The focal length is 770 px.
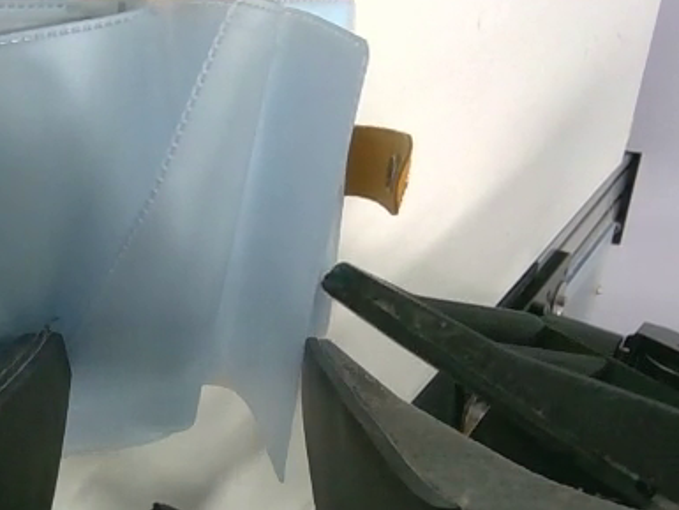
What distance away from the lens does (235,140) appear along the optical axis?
0.575 ft

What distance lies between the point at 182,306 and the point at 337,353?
5.8 cm

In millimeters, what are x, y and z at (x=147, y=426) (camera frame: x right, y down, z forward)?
(-47, 42, 183)

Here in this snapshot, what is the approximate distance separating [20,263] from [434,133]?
21.3cm

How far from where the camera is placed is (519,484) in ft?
0.27

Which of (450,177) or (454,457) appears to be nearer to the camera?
(454,457)

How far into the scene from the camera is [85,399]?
0.531 ft

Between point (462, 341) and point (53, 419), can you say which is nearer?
point (53, 419)

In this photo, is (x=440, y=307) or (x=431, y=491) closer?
(x=431, y=491)

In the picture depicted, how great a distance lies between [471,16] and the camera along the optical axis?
316mm

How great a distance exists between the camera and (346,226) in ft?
0.89

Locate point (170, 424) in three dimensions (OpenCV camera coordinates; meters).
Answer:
(-0.043, 0.043, 0.190)

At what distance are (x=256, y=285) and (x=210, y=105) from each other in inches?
1.86

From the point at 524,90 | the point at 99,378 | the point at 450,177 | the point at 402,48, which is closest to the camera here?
the point at 99,378

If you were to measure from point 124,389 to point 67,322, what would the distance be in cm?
2.8

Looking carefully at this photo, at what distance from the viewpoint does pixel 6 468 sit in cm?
10.0

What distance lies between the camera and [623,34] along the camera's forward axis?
0.57m

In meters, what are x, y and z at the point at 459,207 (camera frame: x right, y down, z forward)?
(0.054, -0.022, 0.373)

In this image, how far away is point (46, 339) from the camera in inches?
5.09

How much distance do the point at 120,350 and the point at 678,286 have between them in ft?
2.33

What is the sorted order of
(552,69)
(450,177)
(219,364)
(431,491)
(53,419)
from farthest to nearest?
(552,69) > (450,177) > (219,364) > (53,419) > (431,491)

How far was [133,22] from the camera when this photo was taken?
0.463 feet

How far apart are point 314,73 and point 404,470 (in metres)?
0.12
